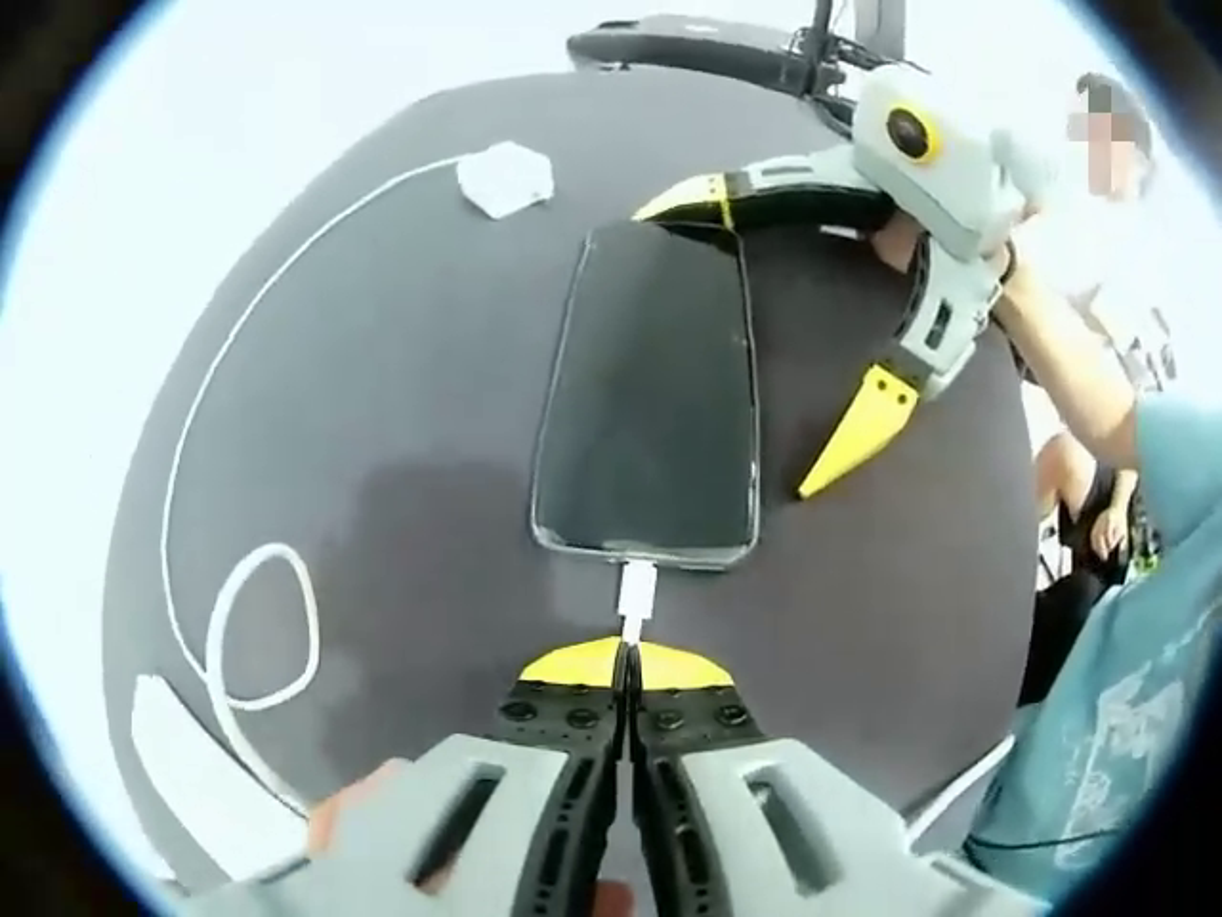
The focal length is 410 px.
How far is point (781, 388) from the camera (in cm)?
15.3
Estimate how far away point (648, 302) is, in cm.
16.1
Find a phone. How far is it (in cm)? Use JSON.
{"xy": [646, 463], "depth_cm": 13.6}
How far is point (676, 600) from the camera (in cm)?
12.5
